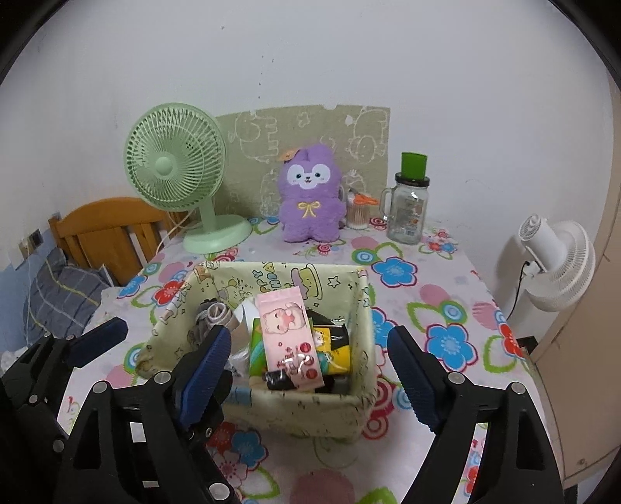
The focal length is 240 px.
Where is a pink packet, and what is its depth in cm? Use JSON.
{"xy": [287, 338], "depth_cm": 18.5}
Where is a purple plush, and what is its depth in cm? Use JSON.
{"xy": [309, 181], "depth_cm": 47.1}
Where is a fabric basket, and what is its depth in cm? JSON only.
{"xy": [335, 291], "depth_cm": 26.8}
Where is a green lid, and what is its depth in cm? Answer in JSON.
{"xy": [412, 163], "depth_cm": 39.4}
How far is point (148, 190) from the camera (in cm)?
37.1
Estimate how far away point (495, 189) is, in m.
0.503
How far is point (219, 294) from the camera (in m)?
0.295
